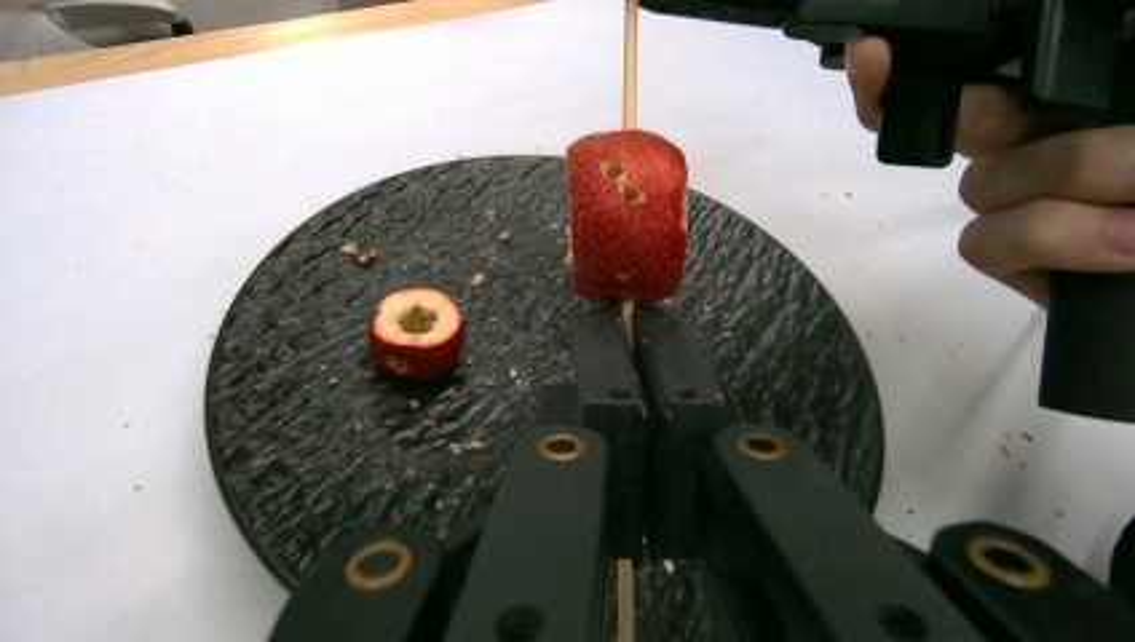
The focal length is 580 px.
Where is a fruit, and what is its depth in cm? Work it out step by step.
Location: (625, 212)
Opposite edges: (626, 129), (626, 298)
Size in pixels = 298 − 129 = 169 px
True size ≈ 2.5 cm
Distance from the camera = focal length × true size / size in pixels = 580 × 2.5 / 169 = 8.6 cm
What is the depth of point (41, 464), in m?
0.16
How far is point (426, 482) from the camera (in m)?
0.16
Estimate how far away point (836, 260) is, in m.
0.27
